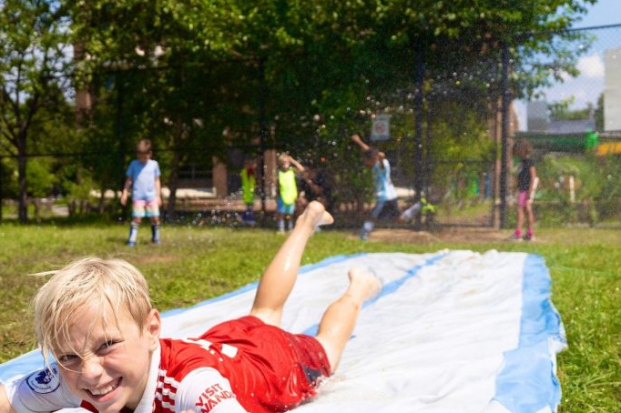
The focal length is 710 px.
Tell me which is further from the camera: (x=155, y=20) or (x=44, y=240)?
(x=155, y=20)

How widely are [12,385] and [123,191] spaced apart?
11.1 metres

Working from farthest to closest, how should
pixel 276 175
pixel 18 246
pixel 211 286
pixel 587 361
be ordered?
pixel 276 175 → pixel 18 246 → pixel 211 286 → pixel 587 361

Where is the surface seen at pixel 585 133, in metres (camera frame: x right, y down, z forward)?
(3.76, -1.00, 9.89)

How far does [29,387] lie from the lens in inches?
82.1

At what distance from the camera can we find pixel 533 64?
10.3 meters

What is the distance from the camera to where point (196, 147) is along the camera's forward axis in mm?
12679

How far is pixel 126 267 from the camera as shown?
6.40 ft

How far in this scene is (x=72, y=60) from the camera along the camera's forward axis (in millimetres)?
13678

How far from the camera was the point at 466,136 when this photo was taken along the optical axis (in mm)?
10478

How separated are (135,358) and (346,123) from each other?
9.53 meters

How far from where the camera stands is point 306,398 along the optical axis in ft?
9.02

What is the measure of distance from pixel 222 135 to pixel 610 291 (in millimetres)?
8726

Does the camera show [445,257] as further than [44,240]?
No

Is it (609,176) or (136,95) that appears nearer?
(609,176)

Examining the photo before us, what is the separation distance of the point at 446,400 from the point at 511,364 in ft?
1.52

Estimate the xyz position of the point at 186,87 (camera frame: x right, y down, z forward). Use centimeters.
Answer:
(-224, -213, 1288)

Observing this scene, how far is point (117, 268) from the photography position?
191 centimetres

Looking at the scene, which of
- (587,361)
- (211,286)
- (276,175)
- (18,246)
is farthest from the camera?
(276,175)

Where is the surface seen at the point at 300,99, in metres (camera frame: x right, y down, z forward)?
(-0.17, -1.73, 11.60)

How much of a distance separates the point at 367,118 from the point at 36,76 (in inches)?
257

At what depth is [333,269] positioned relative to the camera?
5.69 m

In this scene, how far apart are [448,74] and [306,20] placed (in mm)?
2523
